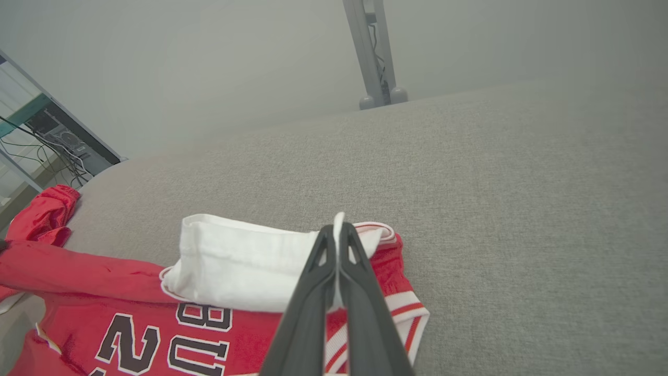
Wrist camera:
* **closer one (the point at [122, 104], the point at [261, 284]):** The point at [261, 284]
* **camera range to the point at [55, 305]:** 28 centimeters
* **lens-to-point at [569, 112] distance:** 23 centimeters
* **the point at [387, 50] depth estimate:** 54 centimeters
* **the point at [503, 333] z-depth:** 14 centimeters
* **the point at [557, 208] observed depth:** 17 centimeters
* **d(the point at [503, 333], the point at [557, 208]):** 10 centimeters
